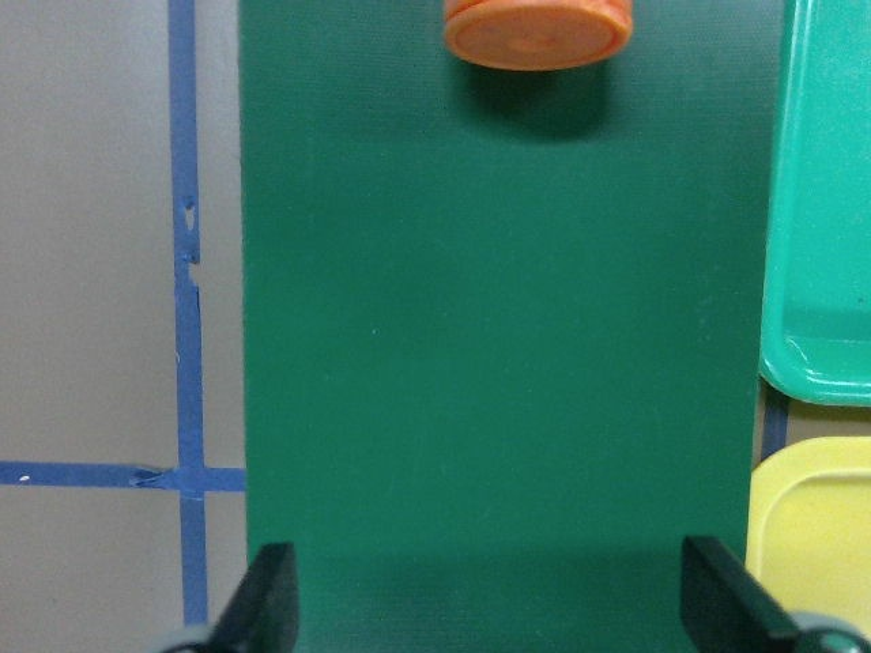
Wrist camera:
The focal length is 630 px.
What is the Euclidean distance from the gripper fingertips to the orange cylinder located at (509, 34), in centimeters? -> My estimate: 12.6 cm.
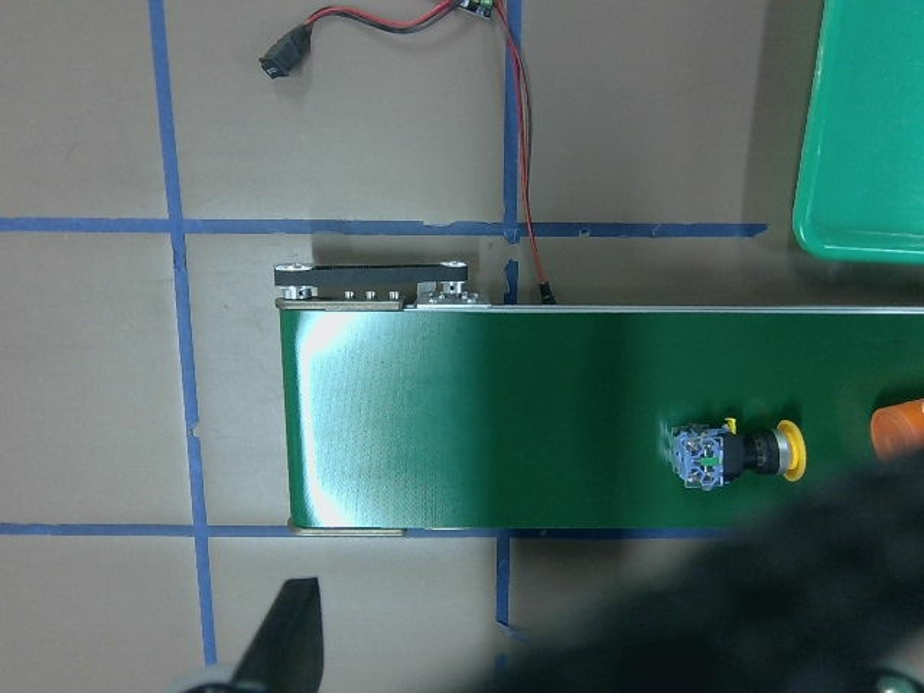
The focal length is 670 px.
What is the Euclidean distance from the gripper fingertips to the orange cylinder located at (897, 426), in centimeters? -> My estimate: 38.0 cm.
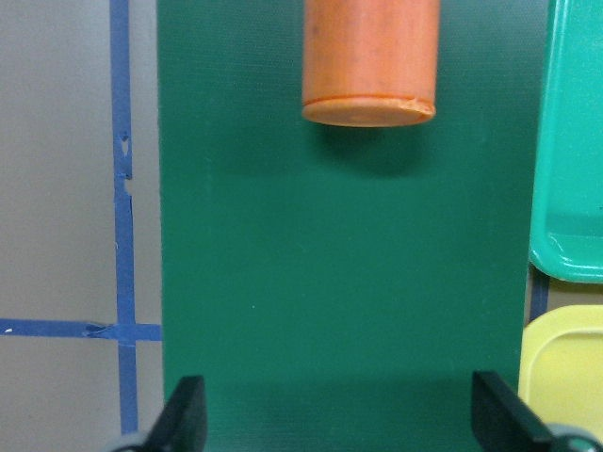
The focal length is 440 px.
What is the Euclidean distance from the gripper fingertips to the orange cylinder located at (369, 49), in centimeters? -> My estimate: 11.4 cm.
